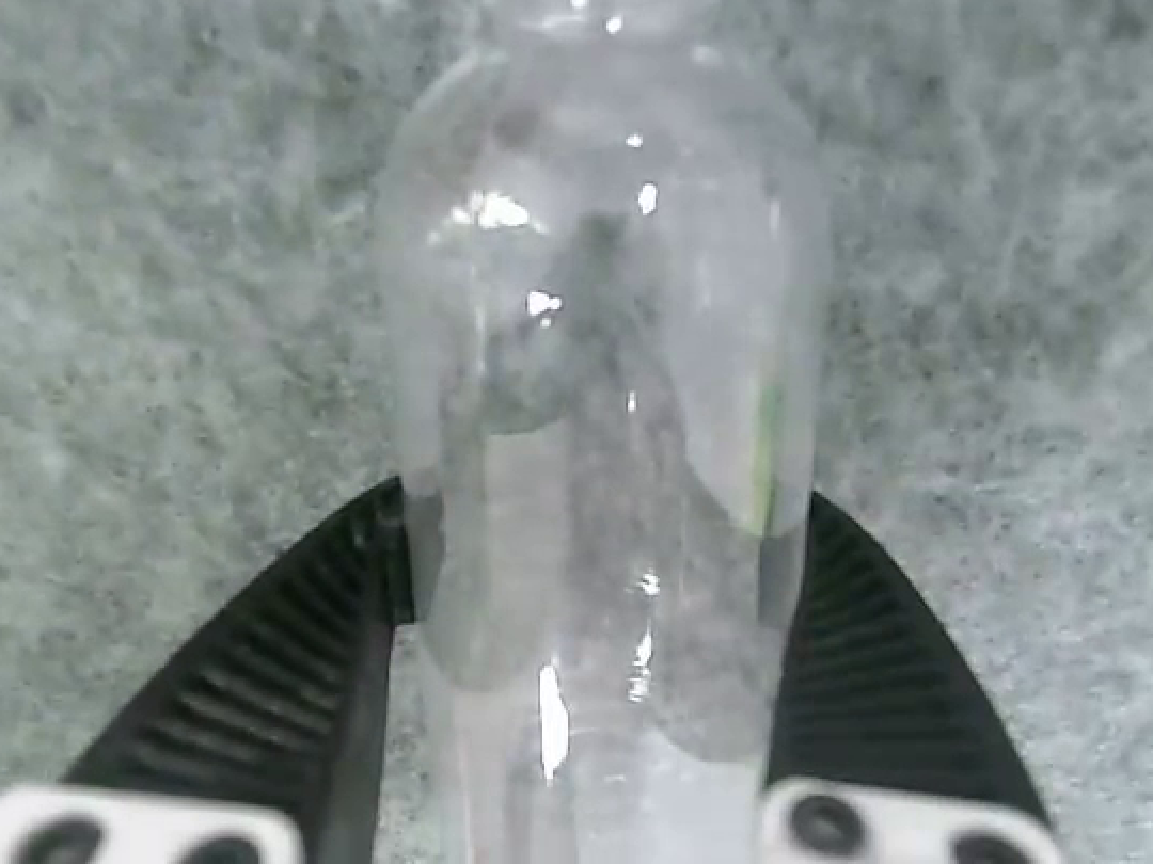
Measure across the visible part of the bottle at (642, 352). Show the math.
Real span ≈ 5.1 cm
Endpoints: (396, 352), (818, 352)
Span in pixels = 818 - 396 = 422 px
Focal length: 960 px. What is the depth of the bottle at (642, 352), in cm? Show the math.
Distance from the camera = focal length · real span / span in pixels = 960 · 5.1 / 422 = 11.6 cm
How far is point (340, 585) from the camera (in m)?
0.11
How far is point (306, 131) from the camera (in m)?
0.11
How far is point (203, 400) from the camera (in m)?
0.12
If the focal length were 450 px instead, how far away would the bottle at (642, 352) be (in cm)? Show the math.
Distance from the camera = focal length · real span / span in pixels = 450 · 5.1 / 422 = 5.4 cm
